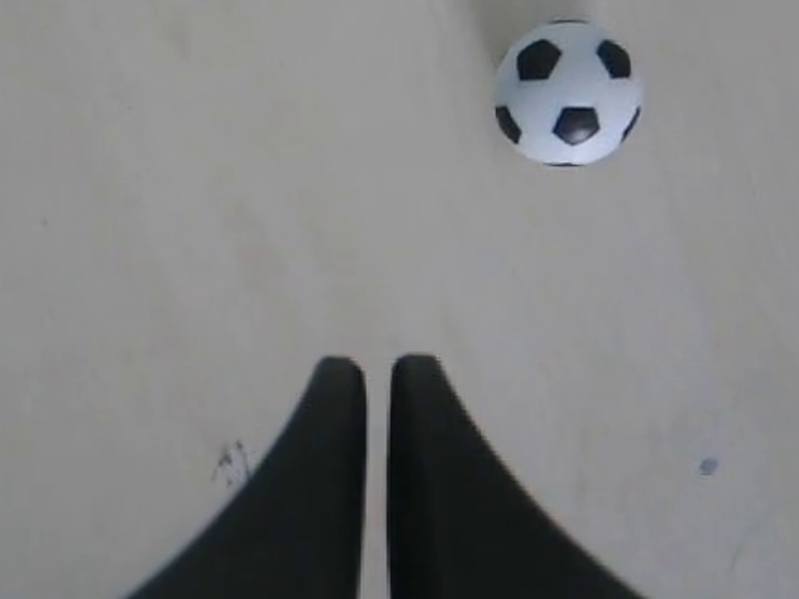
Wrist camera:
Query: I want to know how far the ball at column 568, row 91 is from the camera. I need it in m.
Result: 0.207
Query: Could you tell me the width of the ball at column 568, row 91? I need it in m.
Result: 0.035
